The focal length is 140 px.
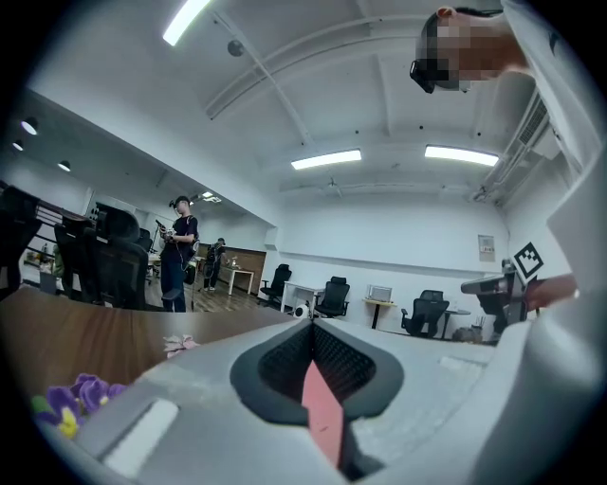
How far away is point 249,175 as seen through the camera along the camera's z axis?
2.913 metres

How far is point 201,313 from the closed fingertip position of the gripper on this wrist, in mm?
696

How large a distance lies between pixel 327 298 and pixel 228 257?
408.8cm

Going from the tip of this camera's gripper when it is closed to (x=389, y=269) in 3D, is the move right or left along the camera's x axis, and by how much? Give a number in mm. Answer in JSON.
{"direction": "right", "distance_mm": 1680}

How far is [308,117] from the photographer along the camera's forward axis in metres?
1.862

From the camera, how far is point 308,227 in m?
3.612

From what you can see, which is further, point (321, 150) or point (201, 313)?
point (321, 150)

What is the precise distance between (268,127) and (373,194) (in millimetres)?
2639

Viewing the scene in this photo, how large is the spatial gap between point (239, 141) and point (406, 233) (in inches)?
159.34

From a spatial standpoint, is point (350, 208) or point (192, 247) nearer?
point (192, 247)

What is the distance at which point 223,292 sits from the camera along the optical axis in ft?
11.818

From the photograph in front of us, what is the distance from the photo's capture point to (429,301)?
1518 millimetres

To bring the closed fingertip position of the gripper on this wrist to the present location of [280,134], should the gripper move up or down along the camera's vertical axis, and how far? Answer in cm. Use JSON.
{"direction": "up", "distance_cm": 218.4}

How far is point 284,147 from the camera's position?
8.539ft

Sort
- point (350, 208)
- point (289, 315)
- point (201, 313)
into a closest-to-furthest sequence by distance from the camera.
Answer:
point (201, 313)
point (289, 315)
point (350, 208)

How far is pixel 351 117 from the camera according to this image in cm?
172.2

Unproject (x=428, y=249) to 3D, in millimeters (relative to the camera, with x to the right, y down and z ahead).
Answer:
(2432, 81, 2370)

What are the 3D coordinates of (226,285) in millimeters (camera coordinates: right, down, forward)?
(-2805, 1387, 4436)

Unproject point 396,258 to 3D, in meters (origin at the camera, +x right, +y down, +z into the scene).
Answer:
(1.817, 0.256, 2.618)

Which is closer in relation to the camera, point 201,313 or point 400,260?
point 201,313

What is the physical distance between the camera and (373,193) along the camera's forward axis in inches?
121.47

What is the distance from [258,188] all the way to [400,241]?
340.1cm

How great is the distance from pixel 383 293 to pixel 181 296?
3024mm

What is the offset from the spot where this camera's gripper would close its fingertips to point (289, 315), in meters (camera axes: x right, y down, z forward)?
(-0.117, 0.381, 0.710)

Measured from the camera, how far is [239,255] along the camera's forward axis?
4.674 meters

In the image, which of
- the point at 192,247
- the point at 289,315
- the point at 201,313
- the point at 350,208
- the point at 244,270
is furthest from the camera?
the point at 244,270

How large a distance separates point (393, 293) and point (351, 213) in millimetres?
1970
